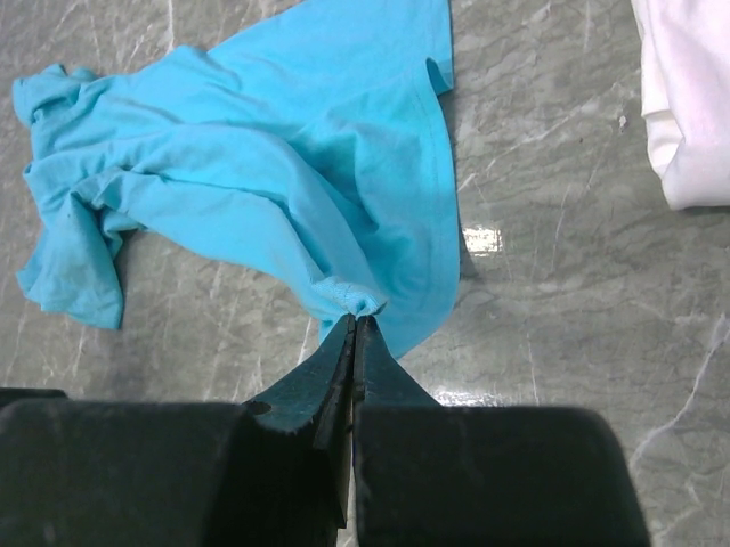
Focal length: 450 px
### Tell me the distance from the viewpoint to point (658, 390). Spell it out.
twenty-two centimetres

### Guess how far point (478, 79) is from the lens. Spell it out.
twenty-eight centimetres

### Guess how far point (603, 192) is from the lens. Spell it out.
twenty-four centimetres

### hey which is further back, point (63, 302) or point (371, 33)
point (63, 302)

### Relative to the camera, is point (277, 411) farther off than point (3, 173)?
no

